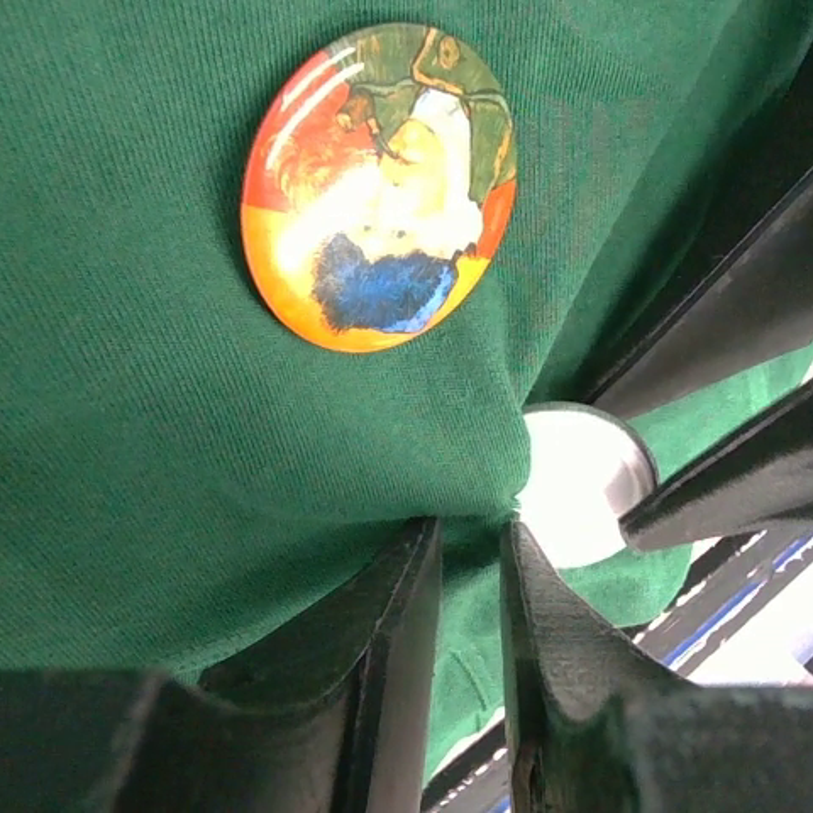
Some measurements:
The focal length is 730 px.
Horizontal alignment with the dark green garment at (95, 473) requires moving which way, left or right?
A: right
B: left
B: left

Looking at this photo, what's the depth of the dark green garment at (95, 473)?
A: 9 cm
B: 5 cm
A: 9 cm

